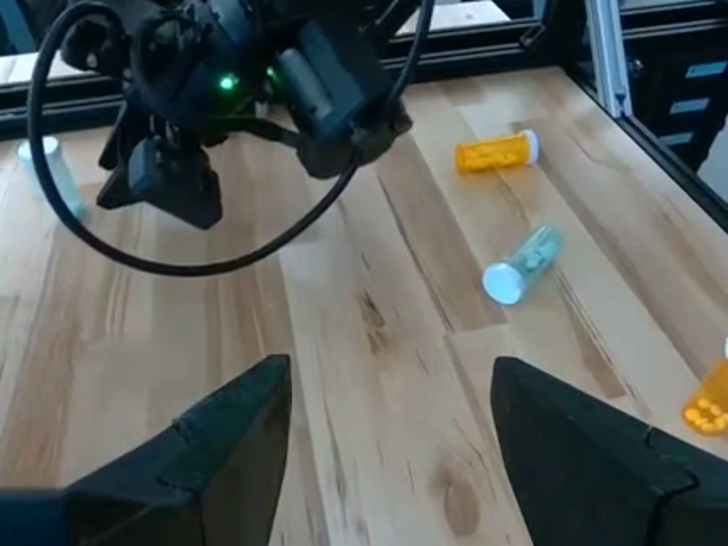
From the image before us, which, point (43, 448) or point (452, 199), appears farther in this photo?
point (452, 199)

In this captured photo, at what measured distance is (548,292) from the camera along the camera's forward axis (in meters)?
0.361

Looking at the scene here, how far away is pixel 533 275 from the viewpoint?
1.172 ft

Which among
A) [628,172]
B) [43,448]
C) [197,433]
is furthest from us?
[628,172]

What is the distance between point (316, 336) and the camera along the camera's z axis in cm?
33.9

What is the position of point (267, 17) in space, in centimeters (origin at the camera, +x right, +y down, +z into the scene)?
(-4.8, -12.6, 27.2)

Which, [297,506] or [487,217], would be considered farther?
[487,217]

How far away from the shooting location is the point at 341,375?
31.8 cm

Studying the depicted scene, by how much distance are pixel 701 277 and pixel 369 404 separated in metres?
0.241

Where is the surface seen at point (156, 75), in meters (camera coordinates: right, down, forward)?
(-0.105, -0.100, 0.277)

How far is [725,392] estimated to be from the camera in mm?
274

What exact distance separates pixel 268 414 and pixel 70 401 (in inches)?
10.95

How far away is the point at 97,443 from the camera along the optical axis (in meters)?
0.289

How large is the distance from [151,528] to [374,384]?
0.274 metres

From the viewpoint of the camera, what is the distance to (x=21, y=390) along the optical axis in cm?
31.3

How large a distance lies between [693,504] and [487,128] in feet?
1.564

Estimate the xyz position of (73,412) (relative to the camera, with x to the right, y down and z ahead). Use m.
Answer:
(-0.164, 0.079, 0.303)

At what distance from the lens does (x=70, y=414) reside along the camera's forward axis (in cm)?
30.2

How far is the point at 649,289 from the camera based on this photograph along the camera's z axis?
0.362m

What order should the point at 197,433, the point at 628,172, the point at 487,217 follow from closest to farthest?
the point at 197,433, the point at 487,217, the point at 628,172

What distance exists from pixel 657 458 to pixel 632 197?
408 mm

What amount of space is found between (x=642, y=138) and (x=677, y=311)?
7.86 inches
